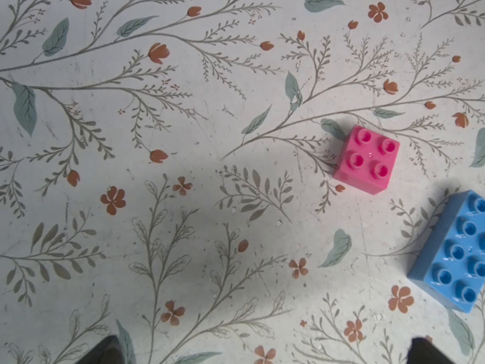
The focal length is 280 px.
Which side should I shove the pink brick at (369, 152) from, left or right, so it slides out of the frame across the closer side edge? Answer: left
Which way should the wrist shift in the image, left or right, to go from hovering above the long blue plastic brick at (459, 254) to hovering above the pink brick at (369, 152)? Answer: left
